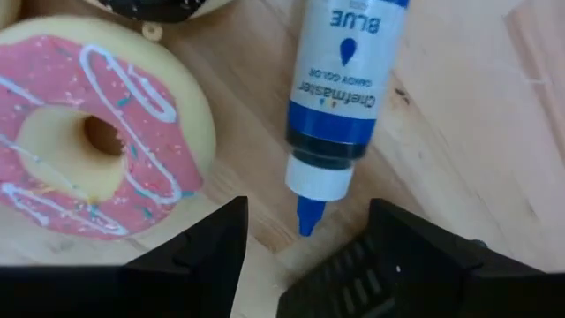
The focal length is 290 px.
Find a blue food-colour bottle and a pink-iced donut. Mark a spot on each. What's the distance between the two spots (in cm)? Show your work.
Blue food-colour bottle: at (340, 88), depth ≈ 9.6 cm
Pink-iced donut: at (88, 140), depth ≈ 11.0 cm
Gap in the image plane ≈ 9.5 cm
Depth gap = 11.0 − 9.6 = 1.4 cm
Total distance = √(gap in the image plane² + depth gap²) = √(9.5² + 1.4²) = 9.6 cm
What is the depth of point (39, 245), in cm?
14.1
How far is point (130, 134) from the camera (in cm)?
9.8
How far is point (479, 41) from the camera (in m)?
0.130
